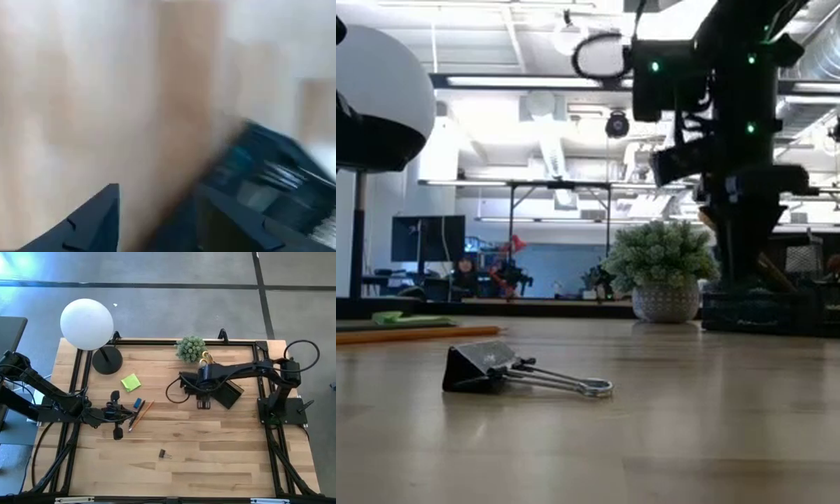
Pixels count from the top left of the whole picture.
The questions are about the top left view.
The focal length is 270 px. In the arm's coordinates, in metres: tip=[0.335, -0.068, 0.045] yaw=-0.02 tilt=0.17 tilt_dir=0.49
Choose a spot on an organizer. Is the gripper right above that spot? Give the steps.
Organizer: pixel (280, 190)
Going straight down, the gripper lands at: (138, 153)
Offset right in the image ~ 0.084 m
Offset up in the image ~ -0.021 m
Image right, in the arm's axes = (cos(yaw), sin(yaw)) = (cos(-0.02), sin(-0.02)) = (1.000, -0.020)
Image up, in the arm's axes = (-sin(yaw), cos(yaw)) = (0.020, 1.000)
Move = offset right * image right + offset up * image up = 0.084 * (1.000, -0.020) + (-0.021) * (0.020, 1.000) = (0.084, -0.023) m
Goal = tip + move = (0.335, -0.068) + (0.084, -0.023) = (0.419, -0.091) m
Distance to move = sqrt(0.084**2 + (-0.023)**2) = 0.087 m
Lined up (within 0.02 m)? 0.087 >= 0.02, so no
